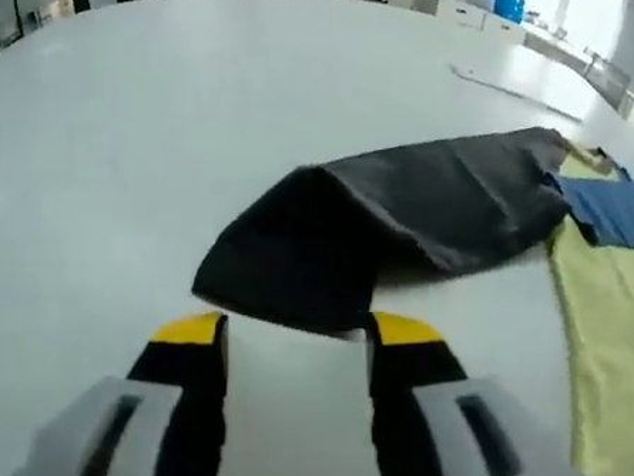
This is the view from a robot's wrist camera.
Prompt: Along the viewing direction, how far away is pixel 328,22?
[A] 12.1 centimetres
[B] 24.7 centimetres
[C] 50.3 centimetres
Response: [C]

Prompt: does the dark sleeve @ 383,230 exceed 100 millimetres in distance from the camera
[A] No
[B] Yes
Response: [B]

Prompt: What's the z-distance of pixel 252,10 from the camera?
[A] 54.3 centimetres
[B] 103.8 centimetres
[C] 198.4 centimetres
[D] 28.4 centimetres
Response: [A]

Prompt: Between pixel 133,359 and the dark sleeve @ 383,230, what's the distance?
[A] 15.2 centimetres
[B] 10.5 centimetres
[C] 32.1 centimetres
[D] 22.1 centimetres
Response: [A]

